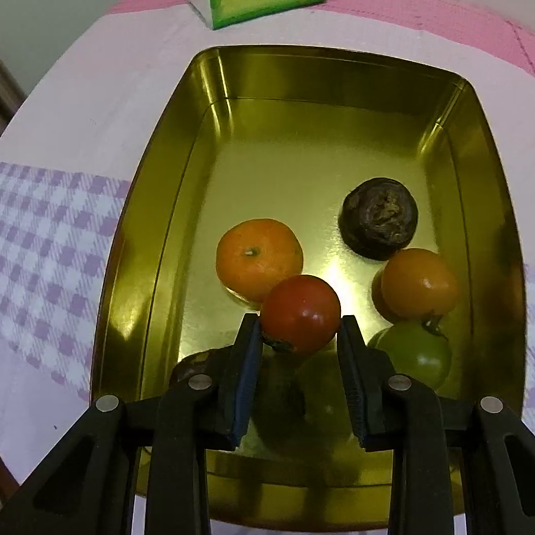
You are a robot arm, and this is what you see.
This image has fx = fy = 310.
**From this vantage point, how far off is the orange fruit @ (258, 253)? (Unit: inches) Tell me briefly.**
5 in from the camera.

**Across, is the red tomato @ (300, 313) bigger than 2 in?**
No

